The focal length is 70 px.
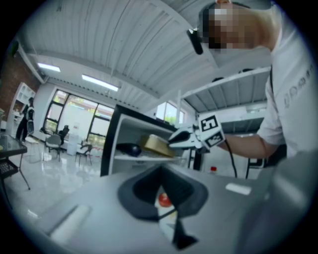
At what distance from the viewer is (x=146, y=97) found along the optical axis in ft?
9.678

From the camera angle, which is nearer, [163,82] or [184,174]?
[184,174]

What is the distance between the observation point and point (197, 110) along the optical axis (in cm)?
127.7

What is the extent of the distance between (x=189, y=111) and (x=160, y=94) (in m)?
2.885

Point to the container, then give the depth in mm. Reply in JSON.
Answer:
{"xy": [156, 145], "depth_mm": 249}

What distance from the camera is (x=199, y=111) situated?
1.293 metres

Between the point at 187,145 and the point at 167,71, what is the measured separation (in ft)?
6.694

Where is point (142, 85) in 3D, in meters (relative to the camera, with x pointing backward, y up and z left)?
(-2.206, 1.317, 0.570)

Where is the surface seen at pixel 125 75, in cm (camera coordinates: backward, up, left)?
(-188.6, 154.7, 102.6)

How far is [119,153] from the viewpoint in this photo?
21.7cm

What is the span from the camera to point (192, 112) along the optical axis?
4.649 meters

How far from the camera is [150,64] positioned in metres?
1.492

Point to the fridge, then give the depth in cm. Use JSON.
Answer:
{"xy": [111, 144], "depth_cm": 17.4}

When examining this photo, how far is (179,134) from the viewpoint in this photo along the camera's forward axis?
28.6 centimetres

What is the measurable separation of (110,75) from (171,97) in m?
1.921

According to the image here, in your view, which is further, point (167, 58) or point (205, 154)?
point (167, 58)

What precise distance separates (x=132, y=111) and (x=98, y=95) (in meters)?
4.160

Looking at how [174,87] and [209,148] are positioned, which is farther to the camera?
[174,87]

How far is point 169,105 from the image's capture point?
4.692 m
